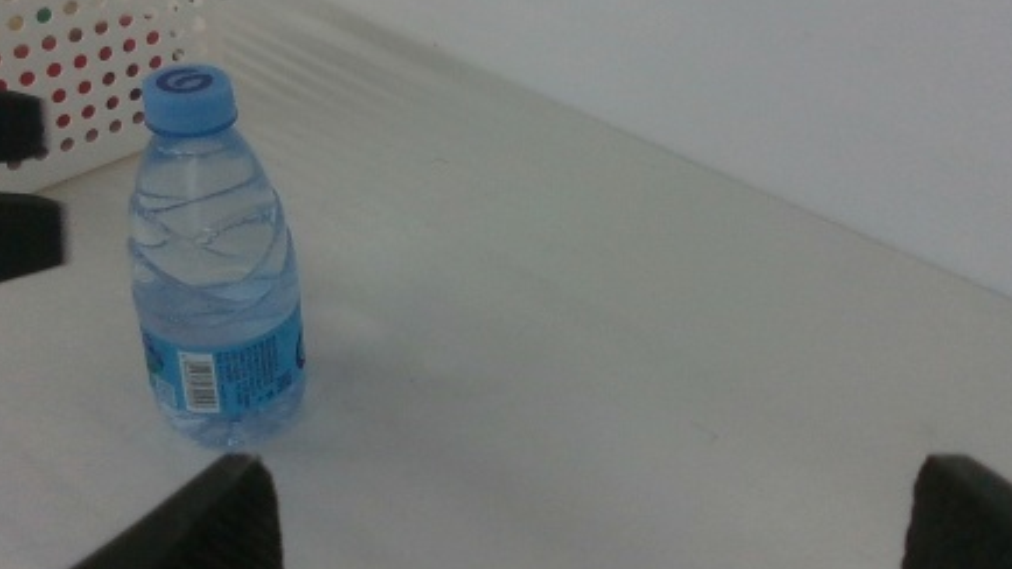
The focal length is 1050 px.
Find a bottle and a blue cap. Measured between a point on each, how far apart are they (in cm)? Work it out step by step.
Bottle: at (208, 232), depth ~ 41.2 cm
Blue cap: at (187, 89), depth ~ 39.0 cm
Gap across the image ~ 5.2 cm
Depth gap = 41.2 - 39.0 = 2.2 cm
Distance = sqrt(gap across the image**2 + depth gap**2) = sqrt(5.2**2 + 2.2**2) = 5.6 cm
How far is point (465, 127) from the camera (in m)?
0.700
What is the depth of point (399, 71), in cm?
76.0
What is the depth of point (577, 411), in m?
0.497
